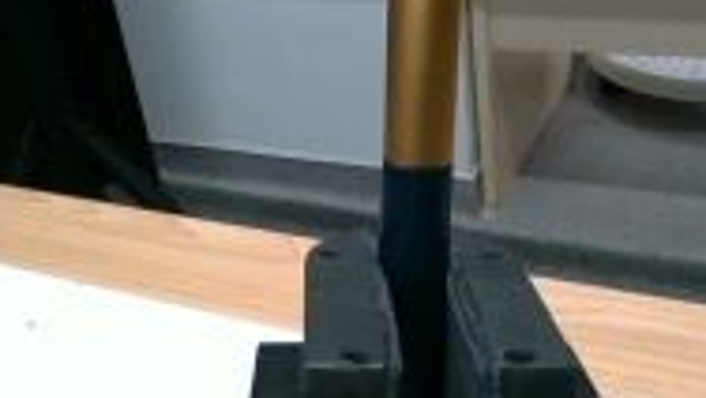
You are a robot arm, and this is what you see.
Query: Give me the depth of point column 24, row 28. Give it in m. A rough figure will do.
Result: Its depth is about 1.40 metres.
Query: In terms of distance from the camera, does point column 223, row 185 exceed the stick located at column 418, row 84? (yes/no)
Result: yes
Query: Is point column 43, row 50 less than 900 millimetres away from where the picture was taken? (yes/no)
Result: no
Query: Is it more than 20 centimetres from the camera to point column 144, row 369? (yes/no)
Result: yes
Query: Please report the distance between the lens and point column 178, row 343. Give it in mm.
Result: Around 370 millimetres.
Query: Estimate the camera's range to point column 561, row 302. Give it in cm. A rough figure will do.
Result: Point column 561, row 302 sits about 38 centimetres away.
